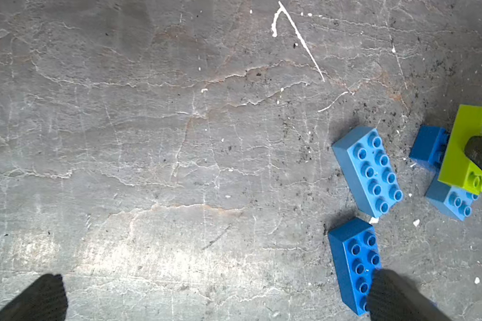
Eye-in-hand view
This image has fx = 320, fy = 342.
Operator: If the blue square studded brick at <449, 198> and the small blue brick at <364, 161> got mixed up and traded places, where would the blue square studded brick at <449, 198> sit relative to the small blue brick at <364, 161> afterward, right or left?
Robot: Left.
Operator: Which side of the small blue brick at <364, 161> would I tap, right or left as seen in the image, to move it closer to the blue square studded brick at <449, 198>?
Robot: Left.
Operator: Reading the photo row by row from the bottom, which of the lime-green long lego brick at <477, 122> or the blue square studded brick at <449, 198> would you reach first?
Robot: The blue square studded brick.
Operator: Sliding a ruler held flat across the picture from its top edge downward, which of the lime-green long lego brick at <477, 122> or the blue square studded brick at <449, 198> does the ruler reach first?
Robot: The lime-green long lego brick.
Operator: Would it be wrong to say the lime-green long lego brick at <477, 122> is in the right half of the picture?
Robot: No.
Operator: If I tell the robot to shift its gripper leftward in the camera frame, will that help it reach the lime-green long lego brick at <477, 122>?
Robot: No.
